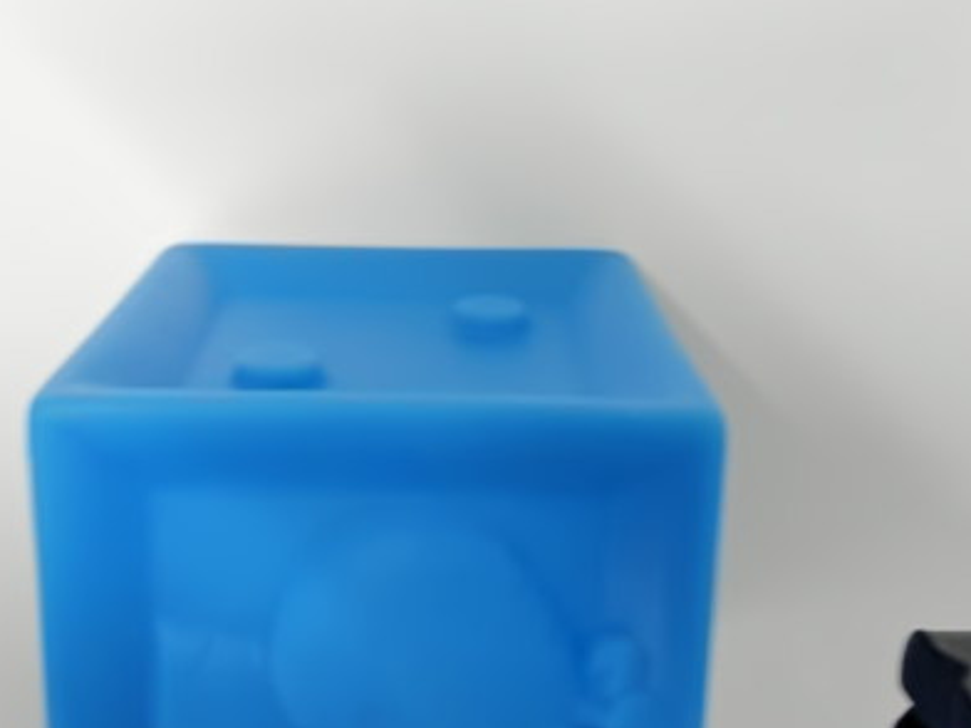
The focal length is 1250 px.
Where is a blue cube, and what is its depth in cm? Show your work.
Location: (382, 503)
Edge pixels: (43, 581), (709, 581)
Apparent size = 709 - 43 = 666 px
True size ~ 5.2 cm
Distance = focal length * true size / apparent size = 1250 * 5.2 / 666 = 9.8 cm
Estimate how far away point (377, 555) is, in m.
0.099
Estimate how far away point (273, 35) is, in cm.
13.7
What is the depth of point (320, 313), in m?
0.122
